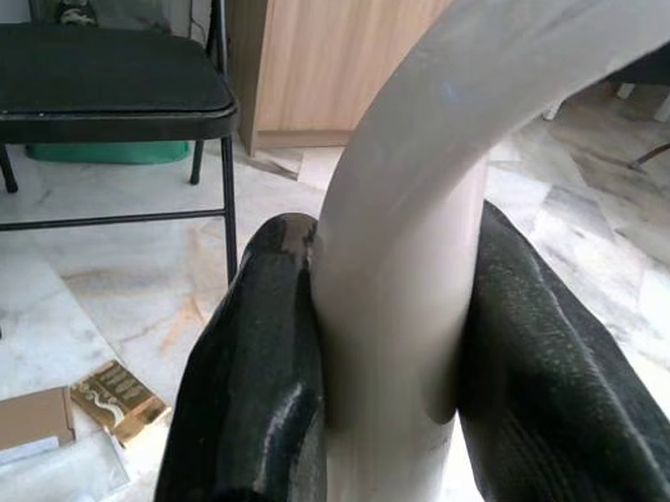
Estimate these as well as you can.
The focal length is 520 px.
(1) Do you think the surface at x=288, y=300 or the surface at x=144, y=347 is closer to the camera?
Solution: the surface at x=288, y=300
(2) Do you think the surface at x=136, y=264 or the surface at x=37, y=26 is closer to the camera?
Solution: the surface at x=37, y=26
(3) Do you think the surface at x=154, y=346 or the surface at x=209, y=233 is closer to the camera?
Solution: the surface at x=154, y=346
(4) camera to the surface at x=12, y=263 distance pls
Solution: 938 mm
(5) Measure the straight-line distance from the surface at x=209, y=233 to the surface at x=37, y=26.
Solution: 498 mm
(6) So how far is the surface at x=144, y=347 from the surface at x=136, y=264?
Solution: 202 mm
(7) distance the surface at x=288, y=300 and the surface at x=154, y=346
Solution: 886 mm
